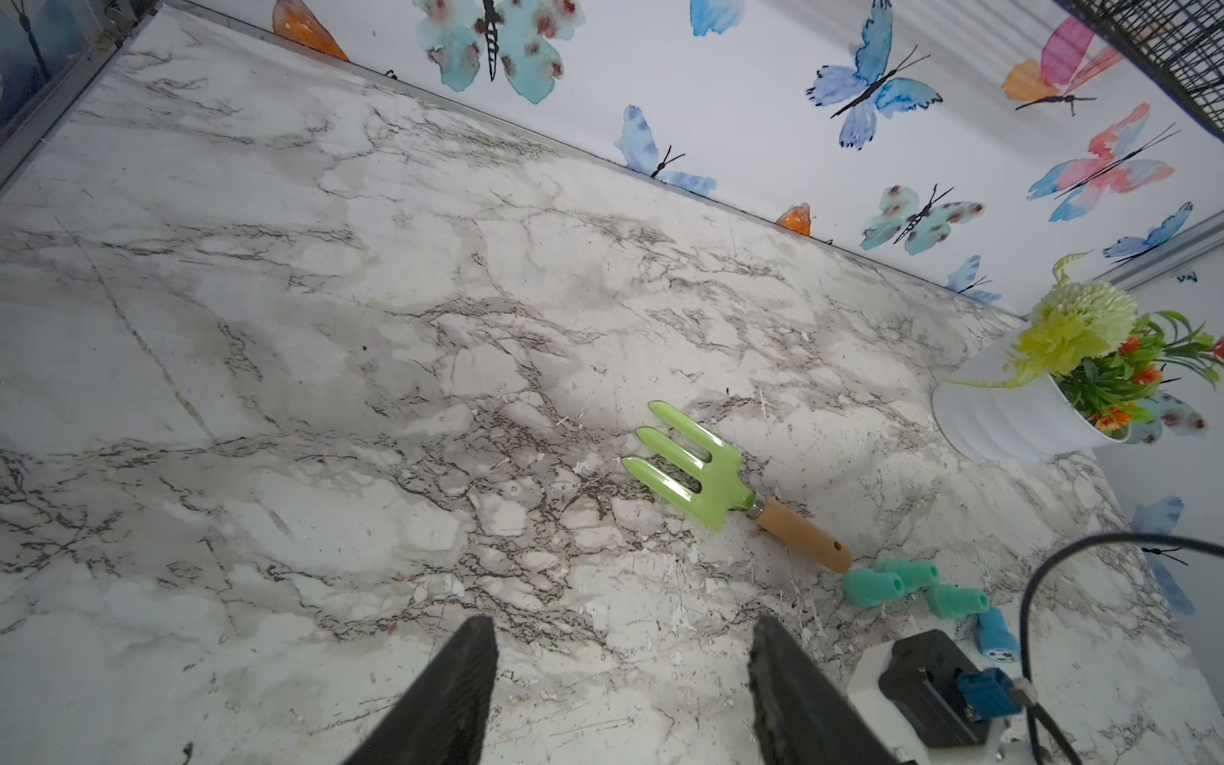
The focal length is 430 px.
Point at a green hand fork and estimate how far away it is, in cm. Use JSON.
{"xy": [724, 495], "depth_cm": 33.4}
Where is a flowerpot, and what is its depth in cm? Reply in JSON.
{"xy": [1001, 423], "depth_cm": 43.0}
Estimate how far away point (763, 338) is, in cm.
43.4
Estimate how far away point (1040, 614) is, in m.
0.433
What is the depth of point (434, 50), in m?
0.383
